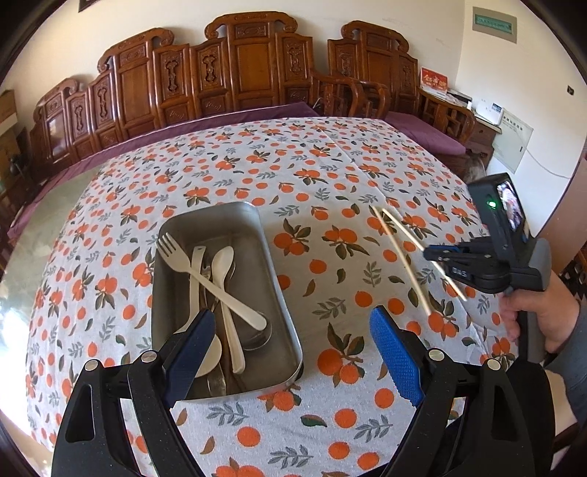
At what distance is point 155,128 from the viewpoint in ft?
3.237

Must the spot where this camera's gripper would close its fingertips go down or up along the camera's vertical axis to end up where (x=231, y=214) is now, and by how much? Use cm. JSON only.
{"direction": "up", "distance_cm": 7.9}

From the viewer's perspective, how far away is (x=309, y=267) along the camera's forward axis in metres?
0.270

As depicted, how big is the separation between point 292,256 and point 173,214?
0.212 meters

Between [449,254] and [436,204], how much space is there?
0.629 feet

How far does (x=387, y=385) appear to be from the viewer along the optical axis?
17.8 centimetres

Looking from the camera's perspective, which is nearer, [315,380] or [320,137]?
[315,380]

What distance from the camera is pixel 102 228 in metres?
0.311

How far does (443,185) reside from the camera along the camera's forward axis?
16.40 inches

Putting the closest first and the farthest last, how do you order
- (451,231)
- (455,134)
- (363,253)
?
(363,253)
(451,231)
(455,134)

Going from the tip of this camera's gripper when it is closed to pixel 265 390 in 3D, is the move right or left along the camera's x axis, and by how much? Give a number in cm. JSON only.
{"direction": "left", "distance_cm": 2.0}

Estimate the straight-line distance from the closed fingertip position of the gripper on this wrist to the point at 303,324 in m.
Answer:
0.103

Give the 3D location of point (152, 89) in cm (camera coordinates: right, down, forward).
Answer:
(-79.6, -90.4, 83.9)

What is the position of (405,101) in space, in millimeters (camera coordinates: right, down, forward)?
(787, -1042, 1190)

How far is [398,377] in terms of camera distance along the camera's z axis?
0.077 m

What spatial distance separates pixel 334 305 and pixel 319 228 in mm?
117

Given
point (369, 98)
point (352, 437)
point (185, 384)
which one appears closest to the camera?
point (185, 384)

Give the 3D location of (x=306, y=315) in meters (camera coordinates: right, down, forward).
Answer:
(0.014, 0.069, 0.230)

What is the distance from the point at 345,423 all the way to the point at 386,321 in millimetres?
136

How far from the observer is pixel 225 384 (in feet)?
0.585

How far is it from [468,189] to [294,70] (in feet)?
4.232

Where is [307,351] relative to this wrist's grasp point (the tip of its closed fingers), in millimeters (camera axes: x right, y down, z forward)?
(14, 65, 75)

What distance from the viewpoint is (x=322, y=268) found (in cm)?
26.9

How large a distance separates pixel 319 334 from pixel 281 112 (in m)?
1.111

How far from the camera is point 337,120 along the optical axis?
0.639 m

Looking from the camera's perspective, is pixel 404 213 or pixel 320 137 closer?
pixel 404 213

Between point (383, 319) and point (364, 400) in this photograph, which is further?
point (364, 400)
